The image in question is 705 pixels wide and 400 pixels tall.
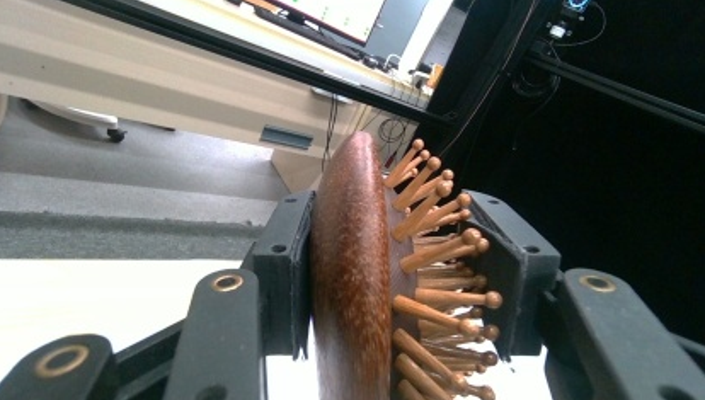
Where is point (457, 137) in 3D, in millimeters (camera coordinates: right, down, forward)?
(373, -225, 1315)

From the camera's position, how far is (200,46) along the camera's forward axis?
2.700ft

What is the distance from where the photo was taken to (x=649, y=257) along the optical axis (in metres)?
1.019

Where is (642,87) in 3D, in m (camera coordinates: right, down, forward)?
(0.833, -0.323, 1.052)

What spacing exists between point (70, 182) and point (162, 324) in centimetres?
127.8

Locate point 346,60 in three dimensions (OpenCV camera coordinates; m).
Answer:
(-0.022, -0.518, 1.368)

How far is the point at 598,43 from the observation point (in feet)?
3.830

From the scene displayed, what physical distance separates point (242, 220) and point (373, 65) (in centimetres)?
82.9

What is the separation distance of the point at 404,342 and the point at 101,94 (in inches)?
51.14

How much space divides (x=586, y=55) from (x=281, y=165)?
4.588ft

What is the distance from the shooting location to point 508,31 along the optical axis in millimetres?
1199

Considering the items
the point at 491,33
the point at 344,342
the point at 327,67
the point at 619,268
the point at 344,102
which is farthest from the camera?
the point at 344,102

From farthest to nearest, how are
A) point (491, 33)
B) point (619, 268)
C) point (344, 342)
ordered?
point (491, 33) → point (619, 268) → point (344, 342)

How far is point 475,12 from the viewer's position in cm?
116.0

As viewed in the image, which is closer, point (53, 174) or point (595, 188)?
point (595, 188)

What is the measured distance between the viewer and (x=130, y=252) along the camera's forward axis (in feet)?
3.688

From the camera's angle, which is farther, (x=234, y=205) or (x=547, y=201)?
(x=234, y=205)

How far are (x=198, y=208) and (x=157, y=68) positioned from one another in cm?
54.9

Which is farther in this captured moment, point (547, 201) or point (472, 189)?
point (472, 189)

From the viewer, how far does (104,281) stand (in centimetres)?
30.5

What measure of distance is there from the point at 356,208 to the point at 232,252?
1.328 metres

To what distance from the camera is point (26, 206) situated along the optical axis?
3.580 ft

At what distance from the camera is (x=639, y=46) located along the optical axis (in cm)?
107.6
